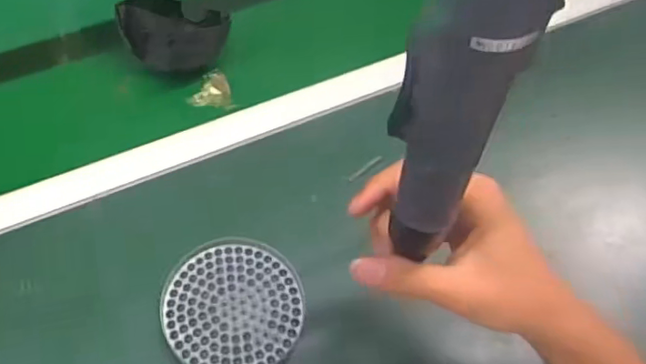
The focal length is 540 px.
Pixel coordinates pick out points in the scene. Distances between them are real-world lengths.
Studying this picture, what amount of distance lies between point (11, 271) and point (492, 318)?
1.235 ft

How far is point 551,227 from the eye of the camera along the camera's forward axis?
84.8 centimetres

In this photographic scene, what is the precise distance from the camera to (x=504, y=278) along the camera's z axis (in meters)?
0.334

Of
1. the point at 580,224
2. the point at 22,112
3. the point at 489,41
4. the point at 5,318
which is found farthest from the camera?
the point at 580,224

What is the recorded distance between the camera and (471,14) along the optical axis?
191 millimetres

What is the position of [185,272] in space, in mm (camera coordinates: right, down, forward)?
(-118, 77, 450)

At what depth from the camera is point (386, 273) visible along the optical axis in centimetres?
31.2

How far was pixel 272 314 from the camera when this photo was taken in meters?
0.440

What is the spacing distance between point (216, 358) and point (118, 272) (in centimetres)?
13.1

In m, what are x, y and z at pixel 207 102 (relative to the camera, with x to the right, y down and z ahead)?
(-0.128, -0.088, 0.578)

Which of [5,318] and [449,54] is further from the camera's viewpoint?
[5,318]

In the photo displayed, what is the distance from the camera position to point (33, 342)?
1.428 ft

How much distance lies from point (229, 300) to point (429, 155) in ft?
0.832

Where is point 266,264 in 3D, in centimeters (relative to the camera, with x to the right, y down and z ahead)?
(-5.0, 7.0, 46.2)

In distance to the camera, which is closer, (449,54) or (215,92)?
(449,54)

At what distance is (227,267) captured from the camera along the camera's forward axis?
45.7cm

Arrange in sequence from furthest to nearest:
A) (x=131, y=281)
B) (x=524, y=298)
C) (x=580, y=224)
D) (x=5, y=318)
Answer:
1. (x=580, y=224)
2. (x=131, y=281)
3. (x=5, y=318)
4. (x=524, y=298)

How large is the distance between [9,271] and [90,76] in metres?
0.258

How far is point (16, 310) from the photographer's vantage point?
433mm

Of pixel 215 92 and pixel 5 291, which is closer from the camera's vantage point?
pixel 5 291

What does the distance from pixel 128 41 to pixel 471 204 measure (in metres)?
0.423

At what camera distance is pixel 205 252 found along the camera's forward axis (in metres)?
0.463

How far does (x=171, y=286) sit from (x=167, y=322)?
31 millimetres
